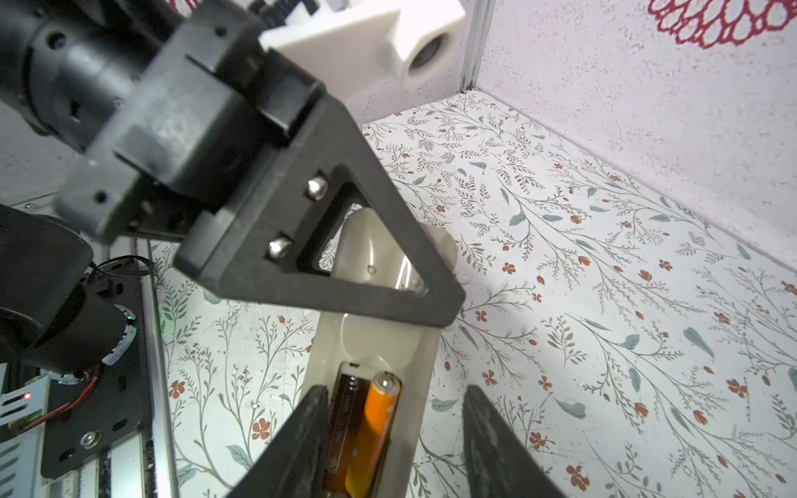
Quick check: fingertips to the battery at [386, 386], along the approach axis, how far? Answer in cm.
0.5
